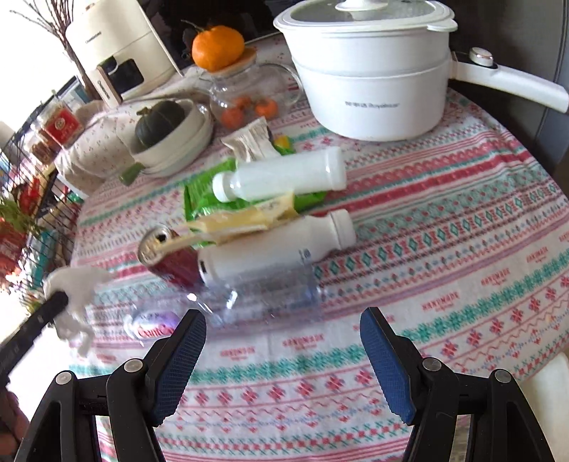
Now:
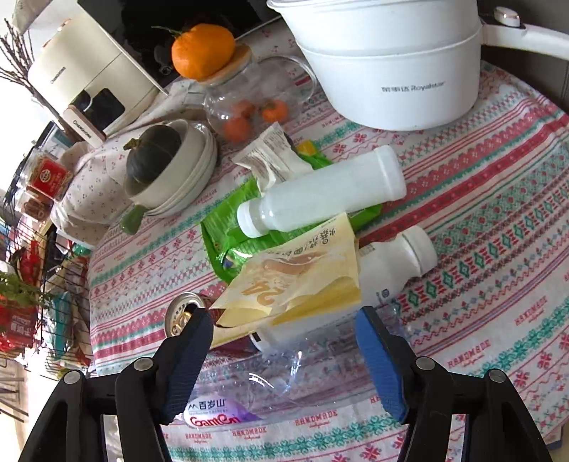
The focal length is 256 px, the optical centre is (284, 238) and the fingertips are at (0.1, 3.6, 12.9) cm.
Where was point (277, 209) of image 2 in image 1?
[243, 182]
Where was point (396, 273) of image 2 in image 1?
[317, 239]
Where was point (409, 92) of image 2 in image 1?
[367, 109]
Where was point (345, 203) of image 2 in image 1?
[294, 185]
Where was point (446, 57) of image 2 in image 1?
[403, 84]
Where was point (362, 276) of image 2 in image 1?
[290, 236]
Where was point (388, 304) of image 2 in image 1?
[309, 266]
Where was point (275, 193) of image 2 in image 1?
[244, 169]
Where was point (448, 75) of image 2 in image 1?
[403, 99]
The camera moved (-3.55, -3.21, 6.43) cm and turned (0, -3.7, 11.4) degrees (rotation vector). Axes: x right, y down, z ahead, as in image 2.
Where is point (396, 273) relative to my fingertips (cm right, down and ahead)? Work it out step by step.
In image 1: (317, 239)
Lens distortion: too large to triangulate
Depth: about 17.1 cm
Right of the camera: about 8.0 cm
Down from the camera: about 2.5 cm
Offset = (right, down, depth) - fingertips = (8.0, 2.5, 17.1) - (0.1, 3.6, 12.9) = (7.9, -1.1, 4.2) cm
If I closed now, would that point be between the fingertips? no
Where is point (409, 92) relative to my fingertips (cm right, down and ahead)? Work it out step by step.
In image 1: (367, 109)
Lens distortion: too large to triangulate
Depth: about 19.2 cm
Right of the camera: about 11.7 cm
Down from the camera: about -13.7 cm
Offset = (right, down, depth) - fingertips = (11.7, -13.7, 19.2) - (0.1, 3.6, 12.9) = (11.6, -17.3, 6.3) cm
If I closed now, would that point be between the fingertips? no
